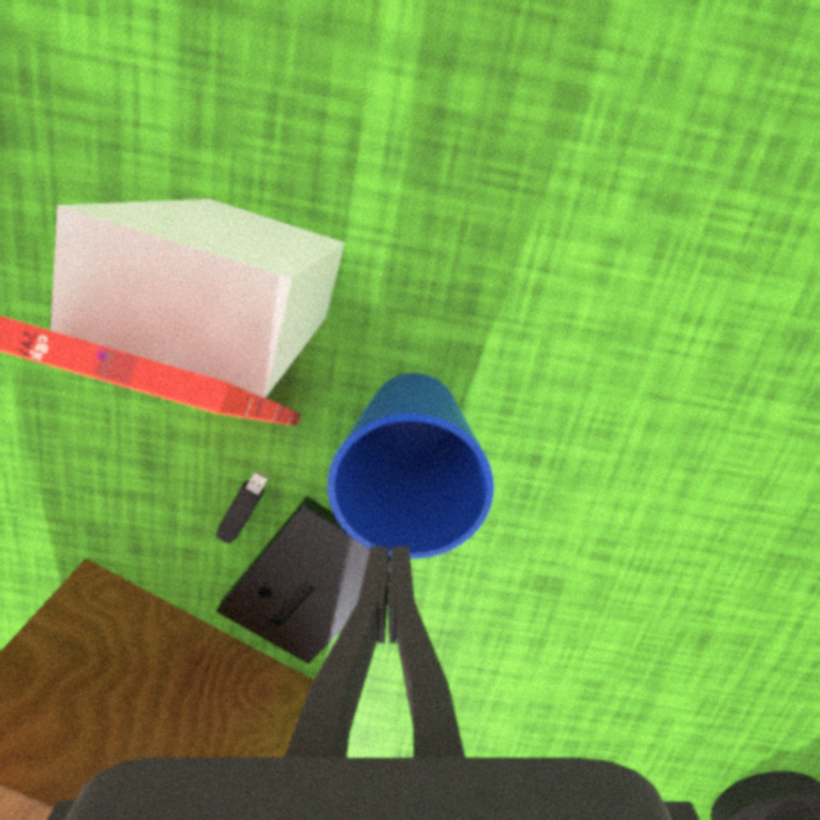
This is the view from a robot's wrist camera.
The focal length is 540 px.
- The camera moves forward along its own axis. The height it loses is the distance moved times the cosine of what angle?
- about 22 deg
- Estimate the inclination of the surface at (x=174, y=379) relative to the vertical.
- about 64 deg
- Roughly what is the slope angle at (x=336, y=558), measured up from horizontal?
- about 0 deg
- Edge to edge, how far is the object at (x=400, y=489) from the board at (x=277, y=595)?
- about 55 millimetres
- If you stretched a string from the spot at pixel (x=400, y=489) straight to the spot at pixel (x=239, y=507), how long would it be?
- about 103 millimetres
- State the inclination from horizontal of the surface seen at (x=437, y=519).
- about 82 deg
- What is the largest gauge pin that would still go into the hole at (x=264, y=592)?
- about 9 millimetres
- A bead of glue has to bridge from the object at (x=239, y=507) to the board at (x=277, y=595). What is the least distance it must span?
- about 18 millimetres
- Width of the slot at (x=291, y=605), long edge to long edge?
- about 9 millimetres
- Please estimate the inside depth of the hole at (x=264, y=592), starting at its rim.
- about 9 millimetres
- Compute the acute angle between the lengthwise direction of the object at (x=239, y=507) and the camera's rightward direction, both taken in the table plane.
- about 58 deg
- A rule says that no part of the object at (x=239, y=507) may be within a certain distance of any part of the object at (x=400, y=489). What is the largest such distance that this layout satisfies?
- about 66 millimetres
